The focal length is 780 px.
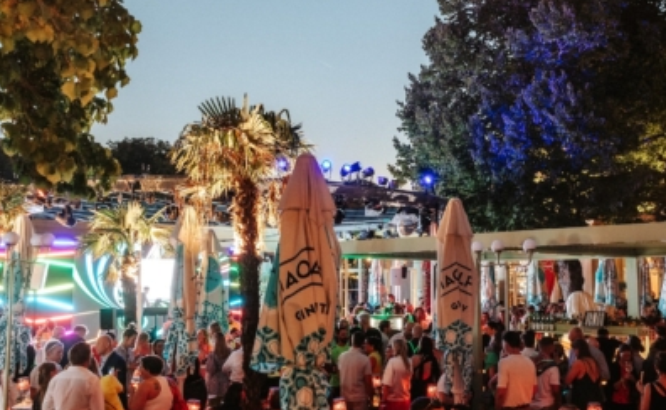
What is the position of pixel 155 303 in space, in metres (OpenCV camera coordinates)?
(-5.08, 2.83, 22.67)

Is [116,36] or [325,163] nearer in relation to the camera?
[116,36]

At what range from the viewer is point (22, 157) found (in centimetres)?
574

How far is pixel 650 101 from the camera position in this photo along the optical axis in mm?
19676

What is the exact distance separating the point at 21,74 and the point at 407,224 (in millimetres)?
14024

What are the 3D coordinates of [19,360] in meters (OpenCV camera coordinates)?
(-5.24, 2.61, 13.30)

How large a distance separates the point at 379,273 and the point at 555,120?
31.4 ft

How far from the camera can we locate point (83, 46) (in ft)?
16.7

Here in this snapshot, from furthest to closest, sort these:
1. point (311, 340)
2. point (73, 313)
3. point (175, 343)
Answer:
point (73, 313), point (175, 343), point (311, 340)

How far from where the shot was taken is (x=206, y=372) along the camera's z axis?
11.6 meters

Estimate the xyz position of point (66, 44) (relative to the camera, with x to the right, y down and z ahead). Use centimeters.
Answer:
(-172, -104, 513)

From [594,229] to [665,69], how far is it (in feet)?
27.4

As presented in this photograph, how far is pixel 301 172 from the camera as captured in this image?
729 cm

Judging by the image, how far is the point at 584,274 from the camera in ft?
81.4

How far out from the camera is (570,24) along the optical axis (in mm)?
19037

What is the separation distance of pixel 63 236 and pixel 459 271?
16.5 meters

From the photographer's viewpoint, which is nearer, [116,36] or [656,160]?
[116,36]

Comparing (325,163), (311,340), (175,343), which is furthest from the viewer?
(325,163)

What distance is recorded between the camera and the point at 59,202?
728 inches

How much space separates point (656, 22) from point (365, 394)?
597 inches

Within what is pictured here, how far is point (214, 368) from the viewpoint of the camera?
11.3 m

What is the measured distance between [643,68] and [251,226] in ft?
40.6

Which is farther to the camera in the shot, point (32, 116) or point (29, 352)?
point (29, 352)
